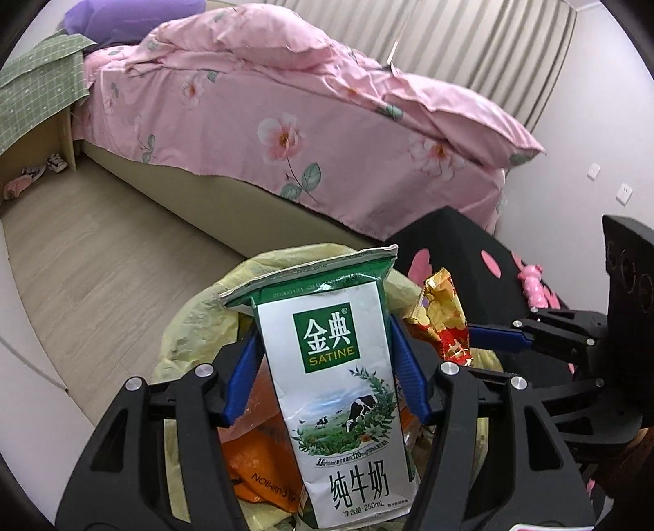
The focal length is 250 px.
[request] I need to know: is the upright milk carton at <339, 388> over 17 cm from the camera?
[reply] no
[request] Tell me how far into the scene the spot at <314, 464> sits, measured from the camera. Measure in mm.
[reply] 82 mm
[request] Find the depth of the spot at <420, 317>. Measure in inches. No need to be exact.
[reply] 5 in
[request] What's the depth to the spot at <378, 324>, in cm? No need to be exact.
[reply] 10 cm
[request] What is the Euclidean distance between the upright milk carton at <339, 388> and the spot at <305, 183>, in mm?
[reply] 495 mm
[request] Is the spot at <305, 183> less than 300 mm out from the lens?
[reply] no
